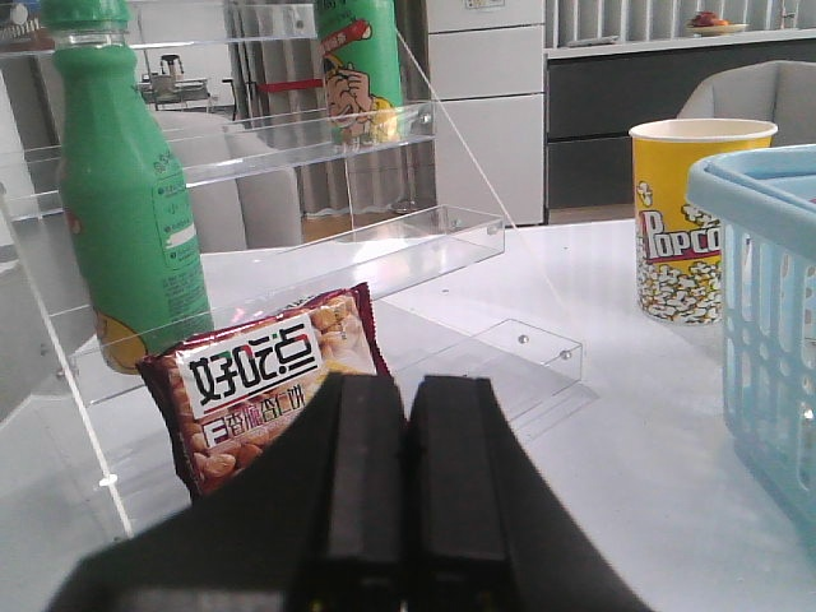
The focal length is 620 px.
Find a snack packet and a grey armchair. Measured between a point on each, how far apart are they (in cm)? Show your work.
Snack packet: pixel (227, 388), depth ≈ 34.0 cm
Grey armchair: pixel (774, 92), depth ≈ 155.0 cm
Difference in the image plane ≈ 112.3 cm
Depth difference = 155.0 - 34.0 = 121.0 cm
Total distance = √(difference in the image plane² + depth difference²) = √(112.3² + 121.0²) = 165.1 cm
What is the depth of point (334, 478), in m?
0.083
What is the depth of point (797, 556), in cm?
33.1
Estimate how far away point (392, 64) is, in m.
0.514
